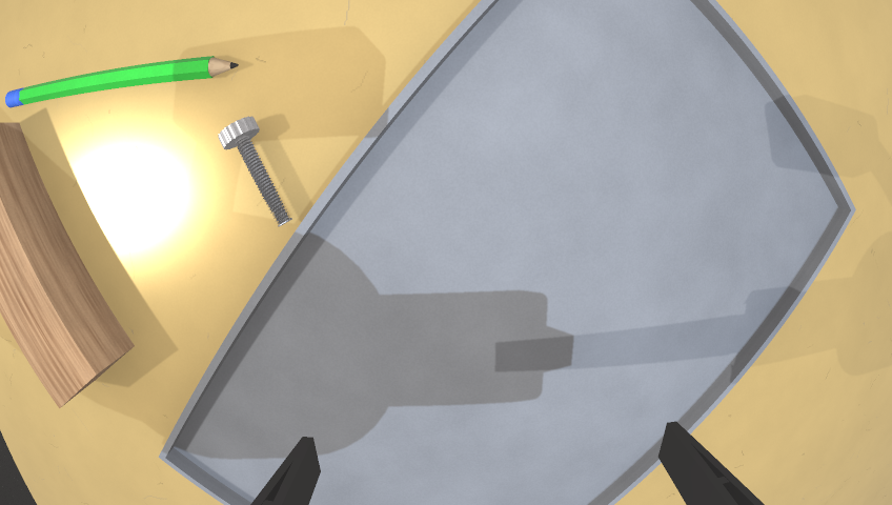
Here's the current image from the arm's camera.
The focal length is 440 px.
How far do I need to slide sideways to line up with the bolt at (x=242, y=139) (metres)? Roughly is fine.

Left by 0.08m.

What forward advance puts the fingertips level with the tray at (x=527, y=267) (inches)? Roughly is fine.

2in.

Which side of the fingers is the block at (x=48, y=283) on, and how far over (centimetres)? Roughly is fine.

Left by 18cm.

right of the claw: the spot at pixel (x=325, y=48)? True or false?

False.

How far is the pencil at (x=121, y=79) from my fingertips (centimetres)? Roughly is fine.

19cm.

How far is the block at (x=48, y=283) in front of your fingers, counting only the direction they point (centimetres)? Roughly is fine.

3cm.

